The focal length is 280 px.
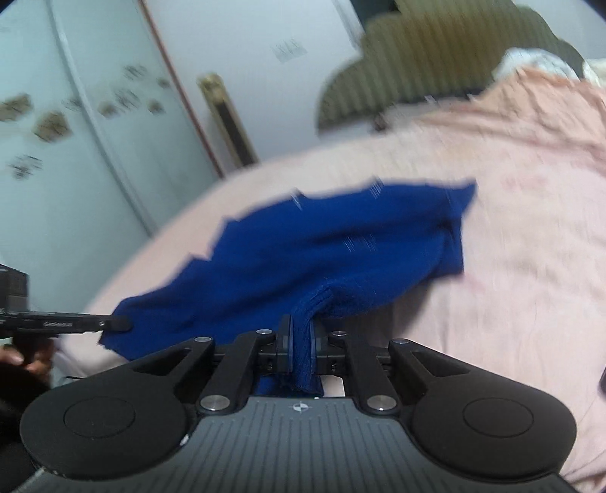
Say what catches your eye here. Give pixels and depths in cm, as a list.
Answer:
- olive striped headboard [436,55]: 121.8 cm

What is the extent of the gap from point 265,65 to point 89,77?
1019mm

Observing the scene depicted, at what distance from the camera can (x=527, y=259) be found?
0.743 ft

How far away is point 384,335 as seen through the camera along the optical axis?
24.1cm

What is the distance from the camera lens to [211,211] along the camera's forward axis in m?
0.779

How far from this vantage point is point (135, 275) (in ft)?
1.958

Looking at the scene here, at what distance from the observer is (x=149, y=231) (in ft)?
3.921

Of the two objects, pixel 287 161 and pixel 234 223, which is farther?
pixel 287 161

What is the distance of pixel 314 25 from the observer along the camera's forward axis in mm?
1284

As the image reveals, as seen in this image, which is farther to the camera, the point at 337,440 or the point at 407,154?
the point at 407,154

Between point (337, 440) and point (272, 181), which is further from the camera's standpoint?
point (272, 181)

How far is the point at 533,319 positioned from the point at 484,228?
148 millimetres

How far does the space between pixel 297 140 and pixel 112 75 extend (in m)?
1.187

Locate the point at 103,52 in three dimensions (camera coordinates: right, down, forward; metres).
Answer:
(-1.041, -1.036, 0.931)

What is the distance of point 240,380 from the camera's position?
0.210ft

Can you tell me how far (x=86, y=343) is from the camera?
1.375 ft

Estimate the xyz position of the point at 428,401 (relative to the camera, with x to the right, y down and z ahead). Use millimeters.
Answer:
(29, 36, 54)

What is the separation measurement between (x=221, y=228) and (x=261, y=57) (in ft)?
4.558
